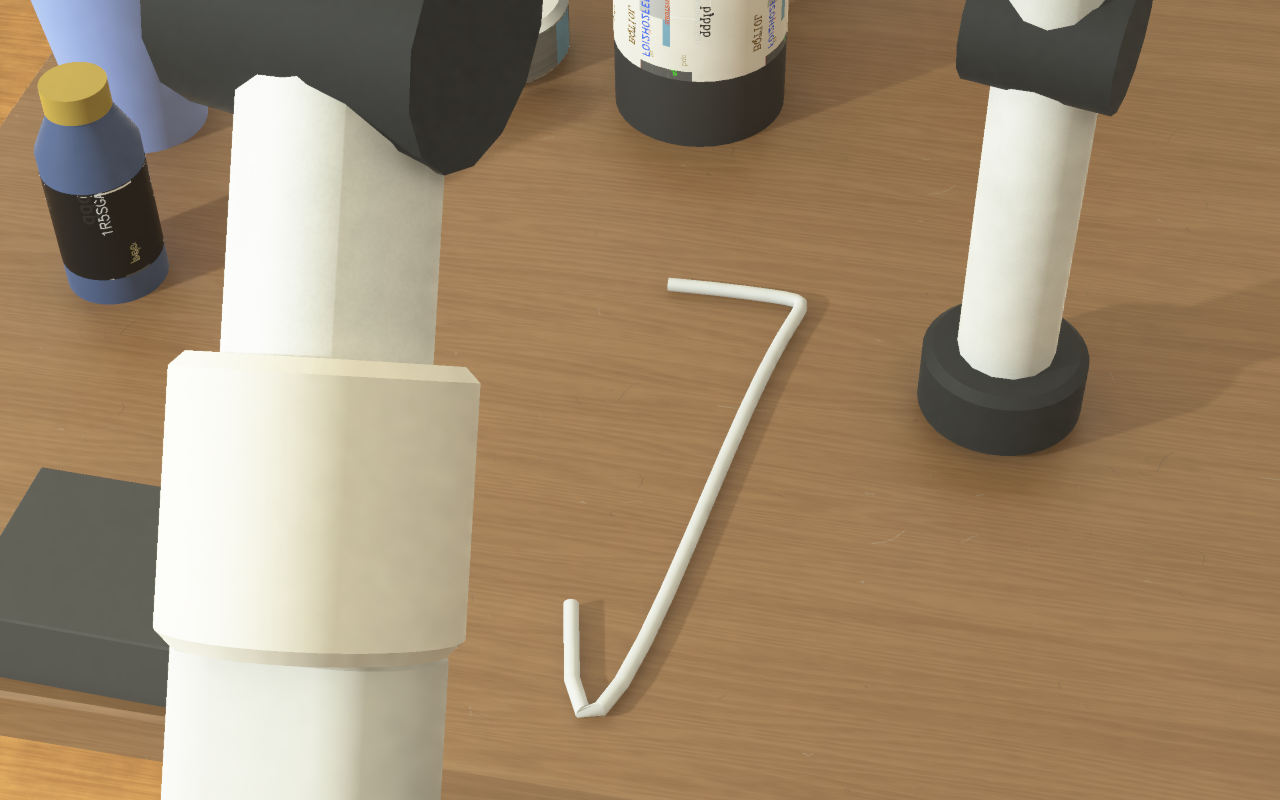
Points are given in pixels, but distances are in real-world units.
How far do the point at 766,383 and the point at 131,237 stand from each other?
0.975ft

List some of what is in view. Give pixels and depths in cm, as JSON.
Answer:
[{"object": "bottle", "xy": [98, 188], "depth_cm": 92.2}]

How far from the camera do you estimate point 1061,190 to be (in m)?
0.806

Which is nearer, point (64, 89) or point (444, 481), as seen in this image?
point (444, 481)

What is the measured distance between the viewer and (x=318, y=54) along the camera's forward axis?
1.251ft

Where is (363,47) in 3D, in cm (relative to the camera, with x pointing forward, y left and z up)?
(37.6, 5.0, 6.4)

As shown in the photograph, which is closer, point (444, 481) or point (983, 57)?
point (444, 481)

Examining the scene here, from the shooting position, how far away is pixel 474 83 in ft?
1.313

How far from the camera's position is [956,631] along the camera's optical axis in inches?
32.36

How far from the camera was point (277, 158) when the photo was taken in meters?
0.387

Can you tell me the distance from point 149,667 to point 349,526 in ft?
1.418

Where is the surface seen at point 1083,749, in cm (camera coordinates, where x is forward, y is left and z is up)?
(78.0, -16.7, -13.2)

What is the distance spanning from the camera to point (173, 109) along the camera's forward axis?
1.038 meters

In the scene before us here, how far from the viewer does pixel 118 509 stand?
822 mm

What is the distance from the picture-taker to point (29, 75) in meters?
2.726

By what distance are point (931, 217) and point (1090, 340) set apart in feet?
0.359

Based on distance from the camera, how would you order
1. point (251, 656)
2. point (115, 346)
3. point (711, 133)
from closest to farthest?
1. point (251, 656)
2. point (115, 346)
3. point (711, 133)

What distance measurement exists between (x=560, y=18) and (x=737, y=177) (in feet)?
0.441
